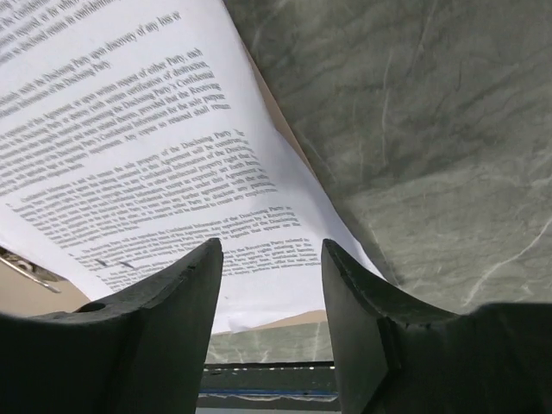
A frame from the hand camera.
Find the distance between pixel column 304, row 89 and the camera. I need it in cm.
Its depth is about 12.9 cm.
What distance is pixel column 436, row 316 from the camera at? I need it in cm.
Its depth is about 6.6 cm.
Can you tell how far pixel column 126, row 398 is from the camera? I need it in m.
Its depth is about 0.065 m.
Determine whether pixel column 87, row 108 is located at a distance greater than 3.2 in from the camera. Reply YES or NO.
YES
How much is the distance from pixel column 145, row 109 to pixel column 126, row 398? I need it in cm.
Somewhere around 11.5 cm.
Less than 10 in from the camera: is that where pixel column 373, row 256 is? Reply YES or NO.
YES
